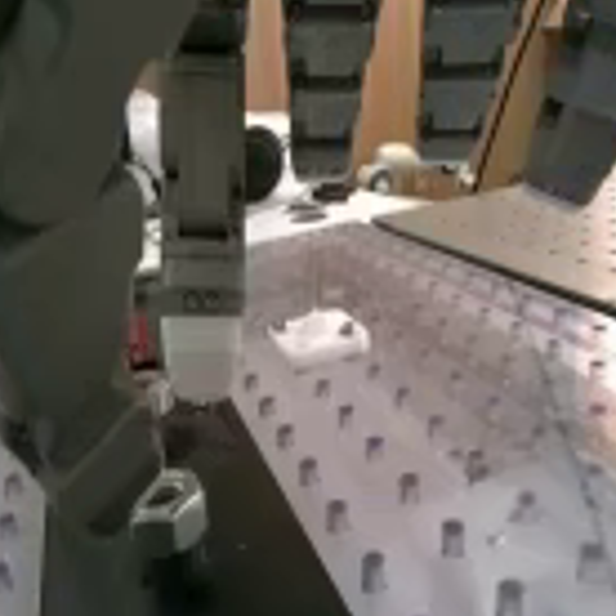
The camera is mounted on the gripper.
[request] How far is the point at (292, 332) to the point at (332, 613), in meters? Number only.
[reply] 0.166
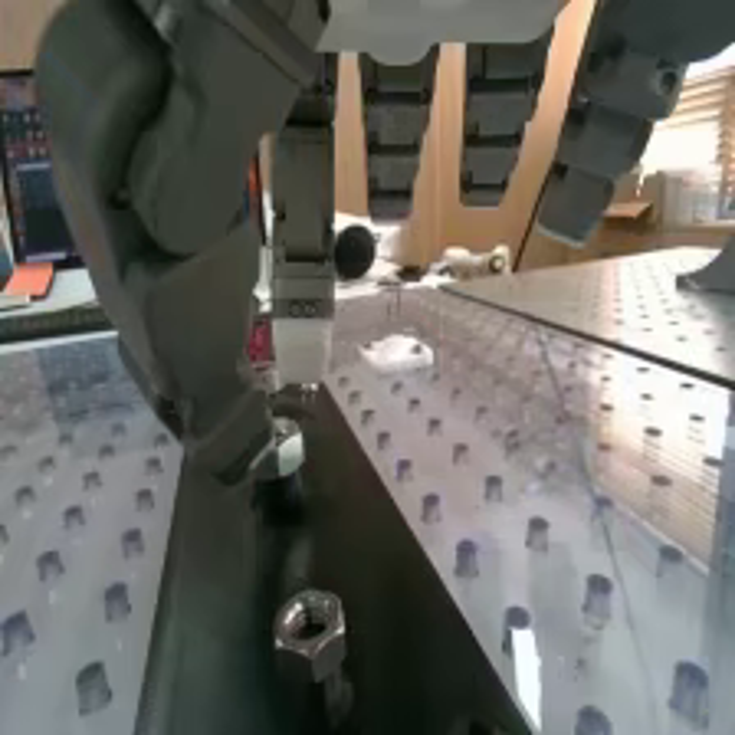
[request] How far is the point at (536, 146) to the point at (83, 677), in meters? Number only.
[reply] 3.362
